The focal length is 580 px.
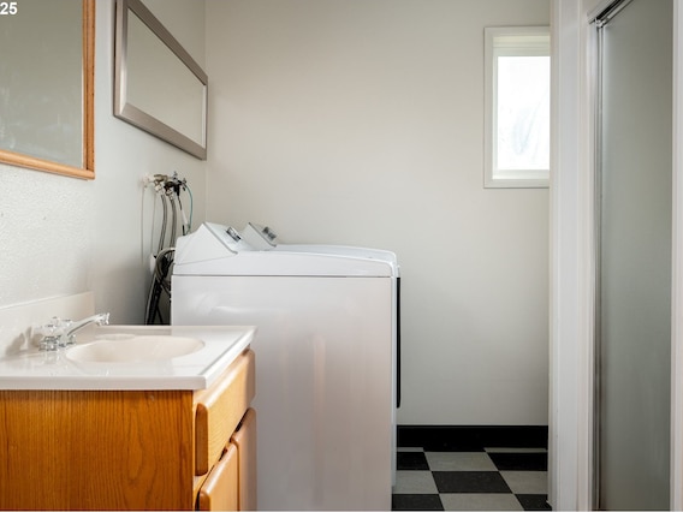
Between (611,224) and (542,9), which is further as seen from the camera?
(542,9)

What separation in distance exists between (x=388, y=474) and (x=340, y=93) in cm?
194

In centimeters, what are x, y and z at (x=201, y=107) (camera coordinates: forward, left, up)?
(297, 72, 76)

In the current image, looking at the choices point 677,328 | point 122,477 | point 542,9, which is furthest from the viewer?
point 542,9

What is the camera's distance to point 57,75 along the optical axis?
162cm

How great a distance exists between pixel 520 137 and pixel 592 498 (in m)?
1.86

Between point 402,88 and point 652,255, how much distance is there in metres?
1.74

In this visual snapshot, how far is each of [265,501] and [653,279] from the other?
154cm

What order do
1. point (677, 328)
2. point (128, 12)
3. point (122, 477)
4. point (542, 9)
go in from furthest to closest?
point (542, 9) > point (128, 12) > point (677, 328) > point (122, 477)

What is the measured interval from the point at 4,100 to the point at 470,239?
2.30 meters

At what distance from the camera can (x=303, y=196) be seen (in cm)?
311

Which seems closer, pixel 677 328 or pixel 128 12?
pixel 677 328

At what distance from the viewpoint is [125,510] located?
109 centimetres

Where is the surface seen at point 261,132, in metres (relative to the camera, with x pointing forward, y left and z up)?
(3.12, 0.43, 0.67)

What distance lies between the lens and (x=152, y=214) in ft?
7.64

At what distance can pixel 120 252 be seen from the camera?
2044mm

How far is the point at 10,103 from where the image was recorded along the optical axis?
1.41 meters

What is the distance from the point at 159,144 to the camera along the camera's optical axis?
95.0 inches

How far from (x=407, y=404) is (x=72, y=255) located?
78.5 inches

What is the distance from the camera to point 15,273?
56.4 inches

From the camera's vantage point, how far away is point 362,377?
2.12 metres

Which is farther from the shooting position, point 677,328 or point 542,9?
point 542,9

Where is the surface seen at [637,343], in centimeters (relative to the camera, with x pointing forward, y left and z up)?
(185, -96, -28)
